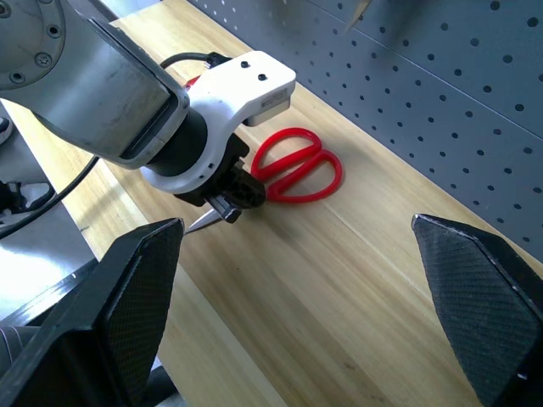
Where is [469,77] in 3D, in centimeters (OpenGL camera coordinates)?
(16.0, 9.5, -25.6)

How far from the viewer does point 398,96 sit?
32.6 cm

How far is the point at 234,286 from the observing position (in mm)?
280

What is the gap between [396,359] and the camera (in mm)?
247

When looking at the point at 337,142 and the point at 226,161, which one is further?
the point at 337,142

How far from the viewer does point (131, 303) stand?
0.218 ft

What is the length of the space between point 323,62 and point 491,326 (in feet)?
1.18

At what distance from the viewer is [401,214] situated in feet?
1.02

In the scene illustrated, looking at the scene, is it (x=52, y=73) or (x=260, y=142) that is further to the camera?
(x=260, y=142)

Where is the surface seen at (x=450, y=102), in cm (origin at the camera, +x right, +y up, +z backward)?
(16.1, 8.4, -28.3)

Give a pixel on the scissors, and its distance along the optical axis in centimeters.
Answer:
(297, 174), 33.2 centimeters

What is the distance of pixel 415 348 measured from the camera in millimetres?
250

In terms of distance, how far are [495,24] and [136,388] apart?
0.942 feet

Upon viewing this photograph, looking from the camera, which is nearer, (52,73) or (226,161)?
(52,73)

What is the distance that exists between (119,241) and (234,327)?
0.676 ft

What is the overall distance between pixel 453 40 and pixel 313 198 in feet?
0.55

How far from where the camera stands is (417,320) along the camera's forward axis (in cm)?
26.0

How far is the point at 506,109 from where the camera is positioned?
0.819ft
